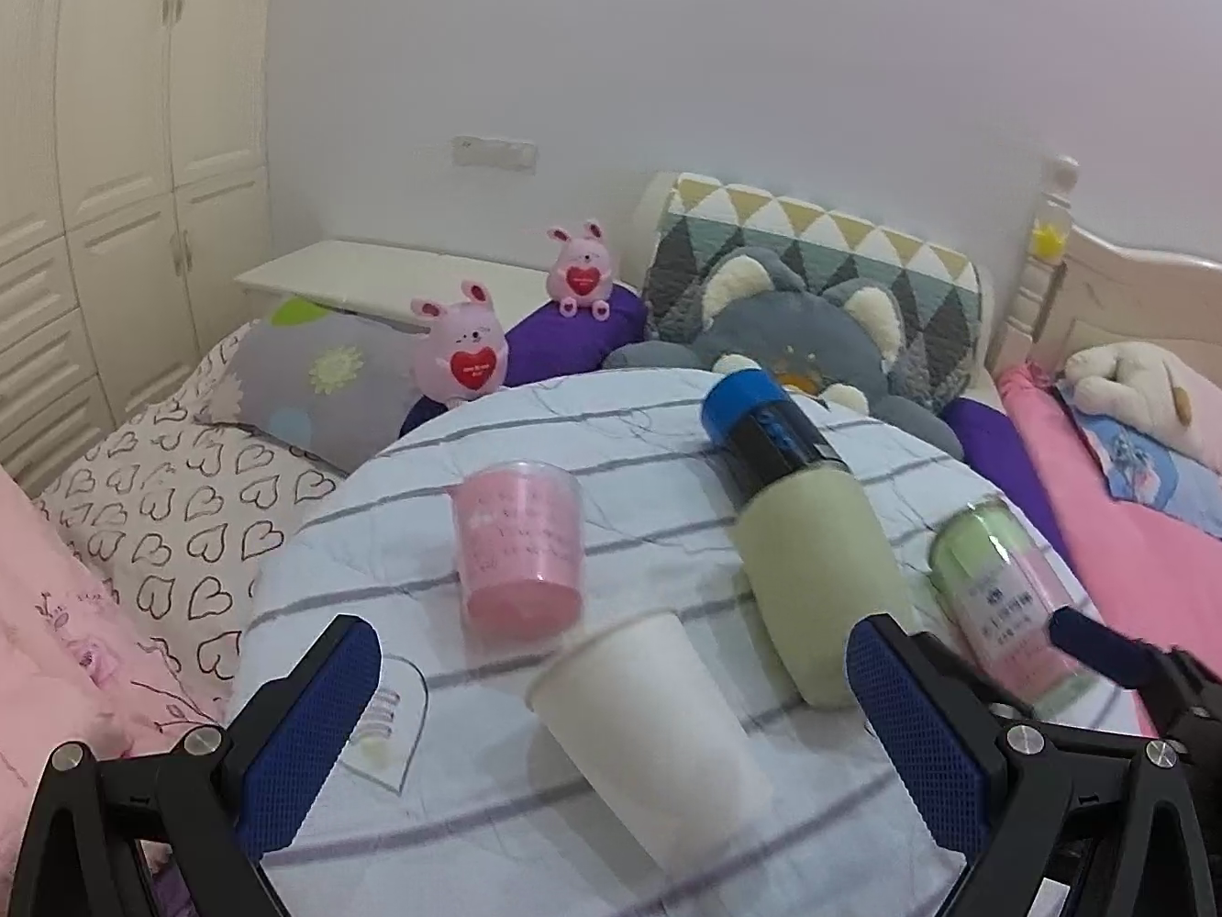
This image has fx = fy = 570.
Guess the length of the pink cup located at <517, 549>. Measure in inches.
3.4 in

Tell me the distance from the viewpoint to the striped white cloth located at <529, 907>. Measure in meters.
0.158 m

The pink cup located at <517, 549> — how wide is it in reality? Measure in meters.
0.059 m

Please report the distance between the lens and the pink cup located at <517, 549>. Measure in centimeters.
24.3 cm

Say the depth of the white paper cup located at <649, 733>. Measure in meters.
0.173 m

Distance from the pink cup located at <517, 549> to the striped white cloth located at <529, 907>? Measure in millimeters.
152 mm

